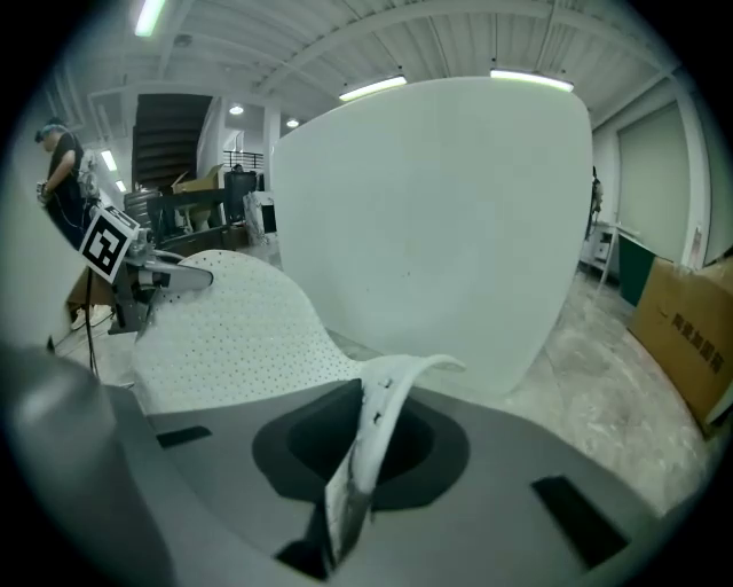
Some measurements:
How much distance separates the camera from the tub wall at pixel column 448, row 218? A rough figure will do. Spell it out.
twenty-four centimetres
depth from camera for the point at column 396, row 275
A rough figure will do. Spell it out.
thirty-three centimetres
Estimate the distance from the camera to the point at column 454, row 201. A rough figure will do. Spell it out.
twenty-three centimetres
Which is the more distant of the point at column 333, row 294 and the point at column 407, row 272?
the point at column 333, row 294
